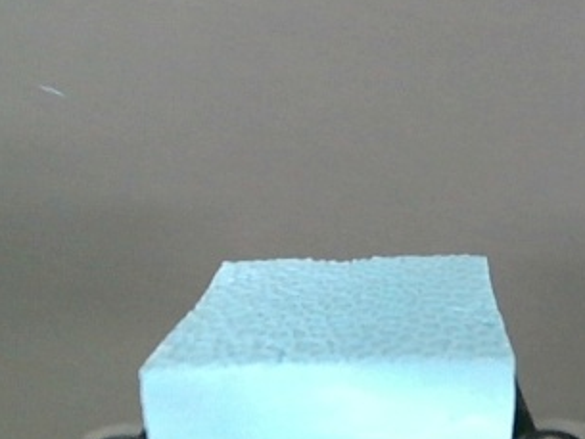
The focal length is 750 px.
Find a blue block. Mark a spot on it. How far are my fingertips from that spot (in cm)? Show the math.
Where the fingertips would meet: pixel (354, 415), depth ≈ 16.4 cm
Blue block: pixel (328, 399), depth ≈ 11.0 cm
Forward = object depth − fingertip depth = 11.0 − 16.4 = -5.4 cm
Right of the fingertips ≈ 0.0 cm
Down from the fingertips ≈ -2.3 cm
Distance = √(forward² + right² + down²) = √((-5.4)² + 0.0² + (-2.3)²) = 5.9 cm
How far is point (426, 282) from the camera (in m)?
0.143
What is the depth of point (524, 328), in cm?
44.8
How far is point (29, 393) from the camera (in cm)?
46.5
